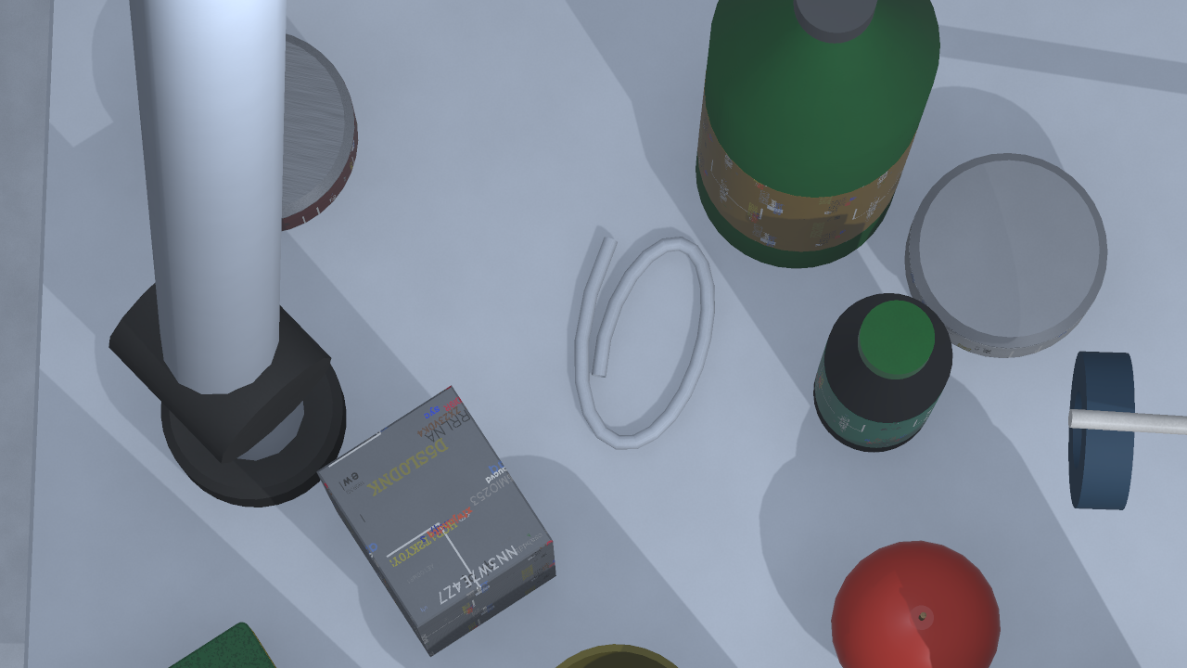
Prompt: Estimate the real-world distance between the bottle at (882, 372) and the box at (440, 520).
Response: I get 0.2 metres.

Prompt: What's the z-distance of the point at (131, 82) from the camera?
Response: Approximately 1.8 metres.

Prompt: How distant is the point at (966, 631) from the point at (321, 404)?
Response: It comes to 0.3 metres.

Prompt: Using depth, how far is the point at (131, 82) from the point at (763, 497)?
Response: Straight line: 0.3 metres.

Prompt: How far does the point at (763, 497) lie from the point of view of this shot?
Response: I'd estimate 1.8 metres.

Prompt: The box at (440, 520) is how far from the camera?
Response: Around 1.6 metres.

